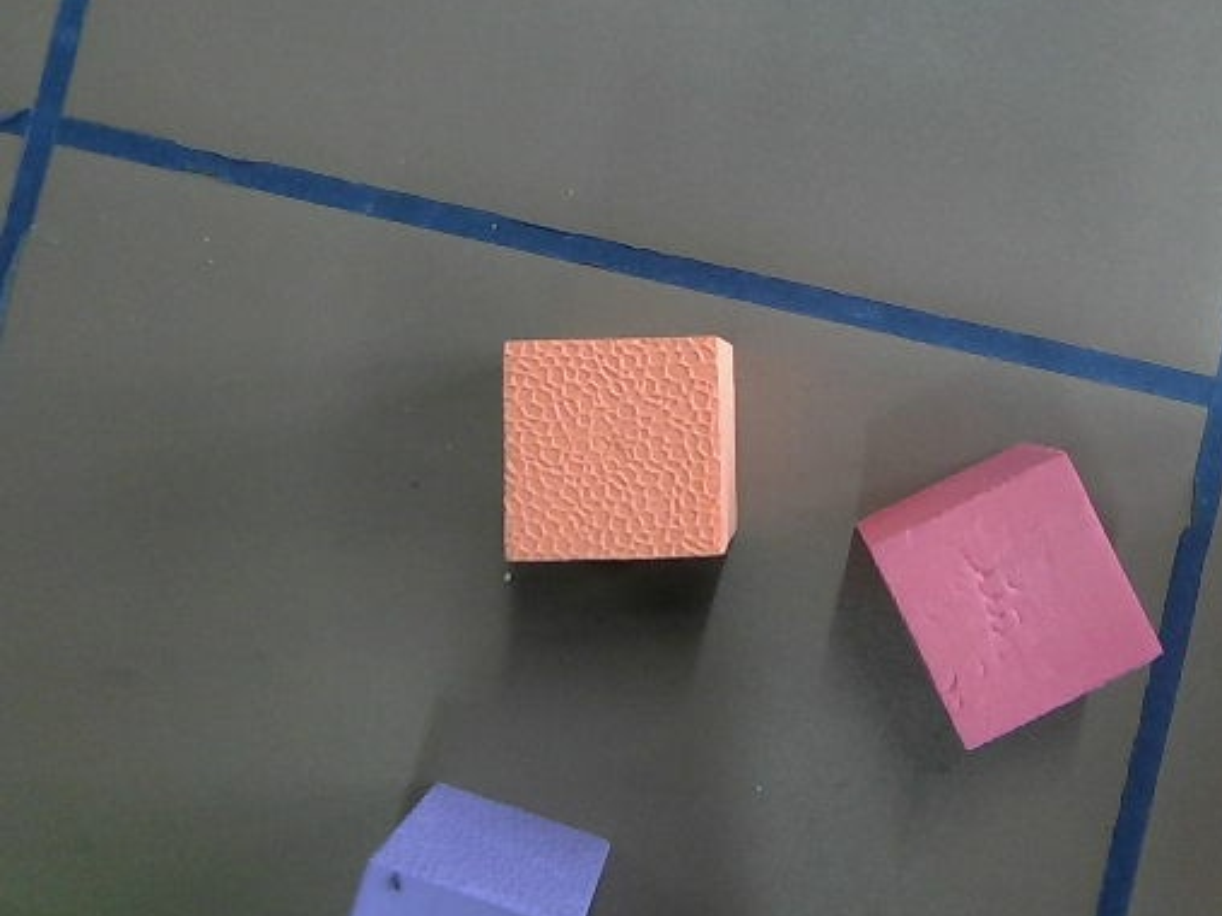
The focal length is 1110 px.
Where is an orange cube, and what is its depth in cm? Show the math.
Pixel: (618, 427)
Endpoints: (505, 451), (734, 446)
Span in the image = √((734 − 505)² + (451 − 446)²) = 229 px
Actual span ≈ 6.3 cm
Distance = focal length × actual span / span in the image = 1110 × 6.3 / 229 = 30.5 cm
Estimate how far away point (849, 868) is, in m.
0.36
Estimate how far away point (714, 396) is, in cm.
30.3
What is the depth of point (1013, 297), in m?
0.36
